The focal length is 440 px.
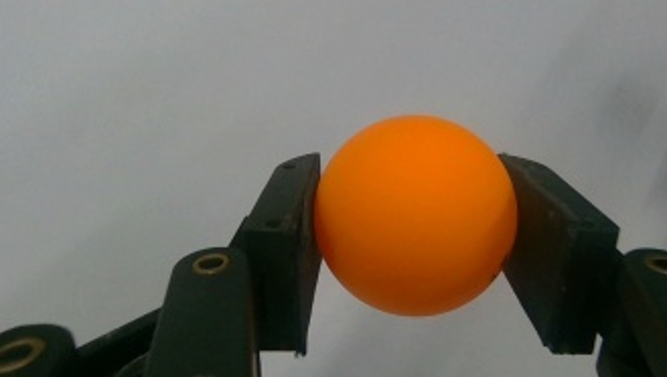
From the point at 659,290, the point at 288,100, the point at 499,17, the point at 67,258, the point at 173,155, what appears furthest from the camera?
the point at 499,17

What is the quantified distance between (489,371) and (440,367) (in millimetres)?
22

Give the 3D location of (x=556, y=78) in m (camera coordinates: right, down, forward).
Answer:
(0.137, -0.068, 0.261)

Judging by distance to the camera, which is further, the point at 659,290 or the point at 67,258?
the point at 67,258

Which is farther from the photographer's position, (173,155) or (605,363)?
(173,155)

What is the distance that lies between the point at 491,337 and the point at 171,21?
0.752 feet

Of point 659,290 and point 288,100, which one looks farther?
point 288,100

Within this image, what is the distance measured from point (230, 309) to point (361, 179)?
0.04 meters

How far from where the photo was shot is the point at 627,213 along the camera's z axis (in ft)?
0.74

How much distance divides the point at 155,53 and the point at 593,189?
0.801ft

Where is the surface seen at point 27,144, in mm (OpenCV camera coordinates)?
(-136, -20, 205)

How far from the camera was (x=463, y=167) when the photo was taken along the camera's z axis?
0.09 m

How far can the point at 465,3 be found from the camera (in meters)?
0.28

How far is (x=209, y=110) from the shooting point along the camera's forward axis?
223 mm

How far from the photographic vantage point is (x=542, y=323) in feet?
0.26

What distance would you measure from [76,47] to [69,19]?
2.0 centimetres

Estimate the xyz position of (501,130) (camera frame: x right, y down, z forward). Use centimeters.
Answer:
(9.4, -3.2, 24.0)

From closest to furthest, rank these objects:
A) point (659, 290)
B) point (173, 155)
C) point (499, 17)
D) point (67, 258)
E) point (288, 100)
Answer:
point (659, 290) < point (67, 258) < point (173, 155) < point (288, 100) < point (499, 17)

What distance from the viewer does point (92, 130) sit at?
21.1 centimetres

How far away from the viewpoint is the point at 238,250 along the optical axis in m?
0.08

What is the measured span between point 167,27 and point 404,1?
0.14m

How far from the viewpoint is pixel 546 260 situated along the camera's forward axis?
0.08 metres

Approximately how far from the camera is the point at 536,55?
0.27 m
